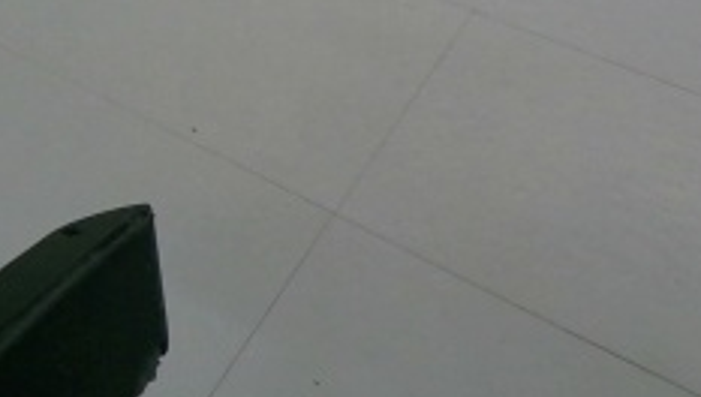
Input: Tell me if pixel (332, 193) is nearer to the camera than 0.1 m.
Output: No
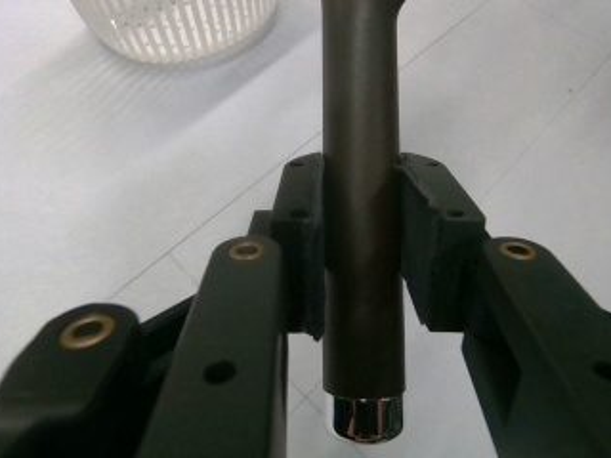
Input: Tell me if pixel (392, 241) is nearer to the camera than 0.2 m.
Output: Yes
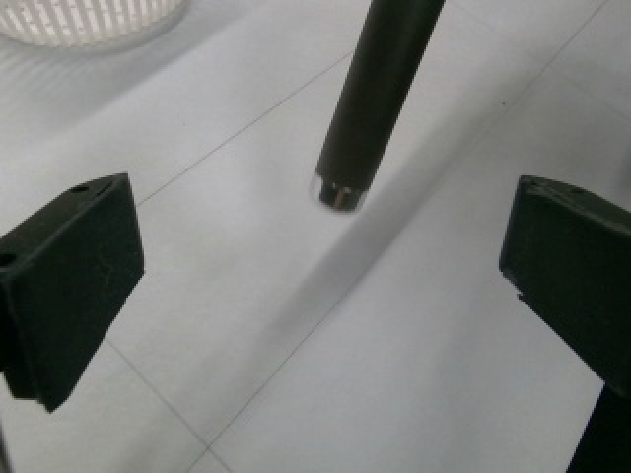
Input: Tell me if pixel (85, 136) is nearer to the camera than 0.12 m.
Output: No
